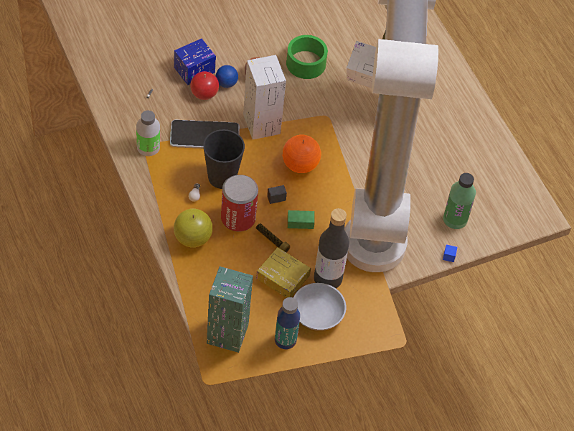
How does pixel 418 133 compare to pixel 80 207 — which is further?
pixel 80 207

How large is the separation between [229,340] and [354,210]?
1.193 feet

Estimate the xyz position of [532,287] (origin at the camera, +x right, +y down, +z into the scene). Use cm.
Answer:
(66.3, 19.5, 399.5)

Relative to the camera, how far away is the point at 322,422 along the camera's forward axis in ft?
12.216

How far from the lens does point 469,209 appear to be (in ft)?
10.231

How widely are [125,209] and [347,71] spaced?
3.460 feet

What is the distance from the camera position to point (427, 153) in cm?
327.8

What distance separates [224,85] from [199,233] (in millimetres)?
431

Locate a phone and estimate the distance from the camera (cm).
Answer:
[196, 131], 325.7 cm

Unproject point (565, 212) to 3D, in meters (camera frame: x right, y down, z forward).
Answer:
(0.778, -0.007, 4.143)

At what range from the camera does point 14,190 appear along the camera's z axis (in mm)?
4061

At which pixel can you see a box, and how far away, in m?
(229, 309), 2.834 m

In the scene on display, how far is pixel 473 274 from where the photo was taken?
157.70 inches

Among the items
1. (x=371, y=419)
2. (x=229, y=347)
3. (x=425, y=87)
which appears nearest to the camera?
(x=425, y=87)

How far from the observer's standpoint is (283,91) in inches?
124.23

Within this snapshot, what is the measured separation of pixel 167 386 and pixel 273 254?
82.2 centimetres

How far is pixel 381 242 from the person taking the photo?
3.046 m

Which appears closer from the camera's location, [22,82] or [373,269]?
[373,269]

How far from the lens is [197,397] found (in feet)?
12.270
